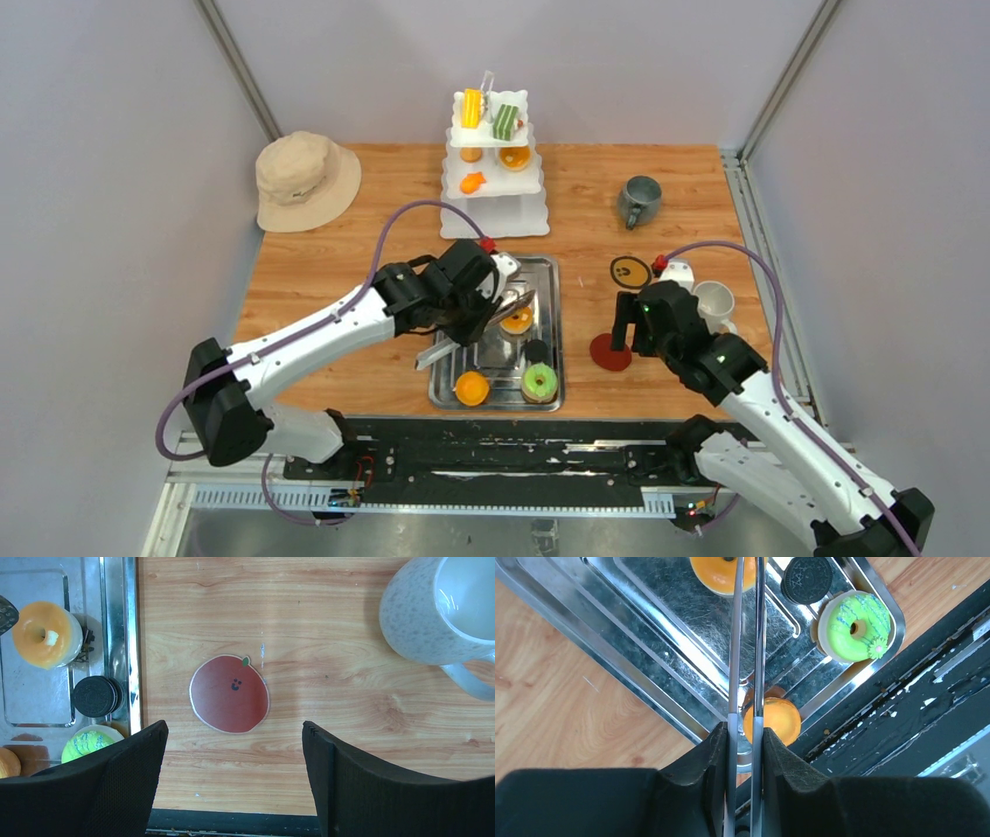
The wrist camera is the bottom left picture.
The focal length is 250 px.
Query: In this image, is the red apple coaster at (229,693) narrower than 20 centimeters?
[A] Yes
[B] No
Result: [A]
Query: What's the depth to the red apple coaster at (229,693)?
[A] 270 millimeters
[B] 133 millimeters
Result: [A]
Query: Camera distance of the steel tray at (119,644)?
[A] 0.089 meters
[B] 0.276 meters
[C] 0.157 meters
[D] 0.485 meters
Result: [B]
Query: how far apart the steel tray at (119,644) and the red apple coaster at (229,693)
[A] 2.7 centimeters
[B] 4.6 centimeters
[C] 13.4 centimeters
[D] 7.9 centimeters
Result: [C]
